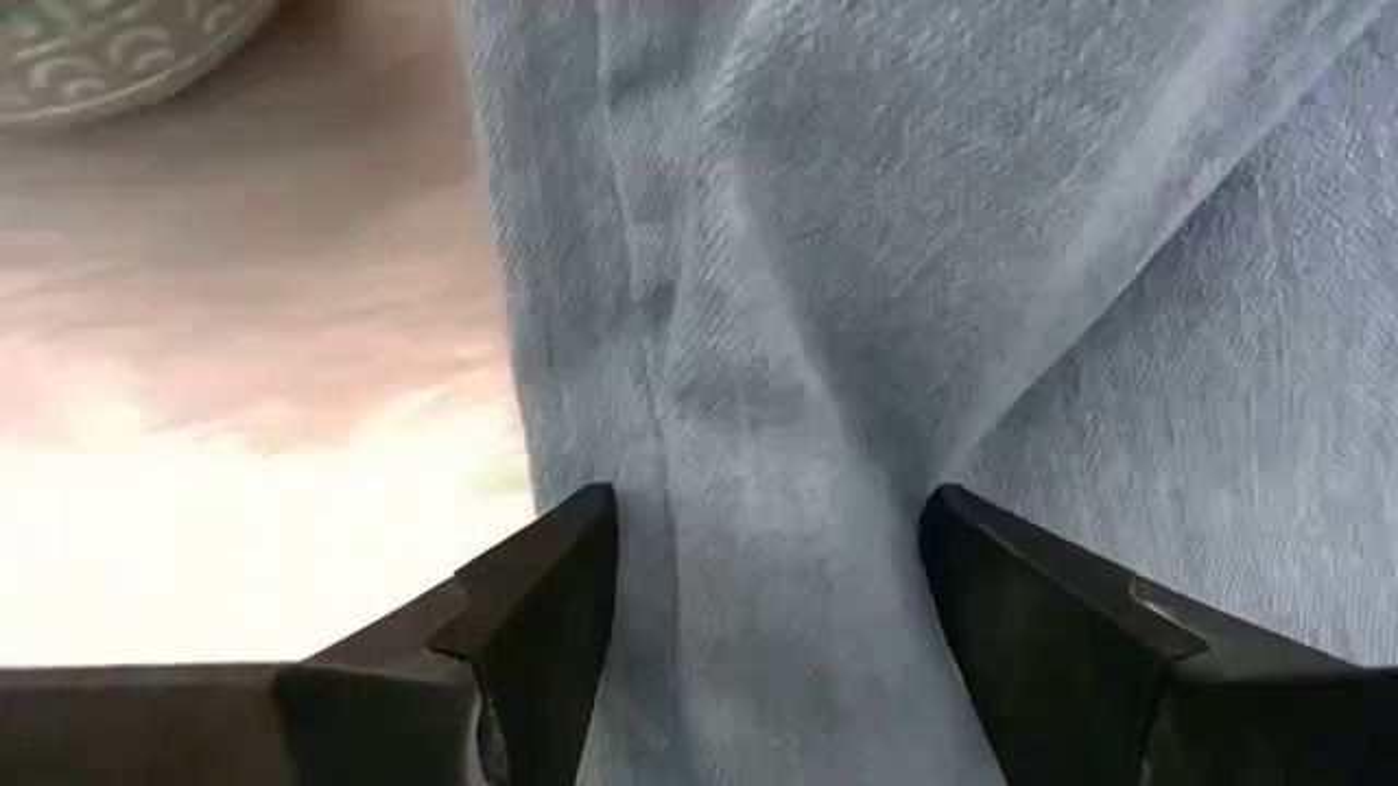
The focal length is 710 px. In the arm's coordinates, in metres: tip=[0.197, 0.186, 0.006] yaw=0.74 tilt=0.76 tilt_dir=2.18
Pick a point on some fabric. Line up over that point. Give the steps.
Fabric: at (877, 328)
Spot straight below the gripper: (770, 522)
Error right in the picture ≈ 0.012 m
Error up in the picture ≈ 0.024 m
Picture right, in the arm's axes = (cos(yaw), sin(yaw)) = (cos(0.74), sin(0.74)) = (0.738, 0.674)
Picture up, in the arm's axes = (-sin(yaw), cos(yaw)) = (-0.674, 0.738)
Move = error right · picture right + error up · picture up = 0.012 · (0.738, 0.674) + 0.024 · (-0.674, 0.738) = (-0.007, 0.026) m
Goal = tip + move = (0.197, 0.186) + (-0.007, 0.026) = (0.190, 0.212) m
Distance to move = √((-0.007)² + 0.026²) = 0.027 m
Already lined up (within 0.02 m)? 0.027 ≥ 0.02, so no
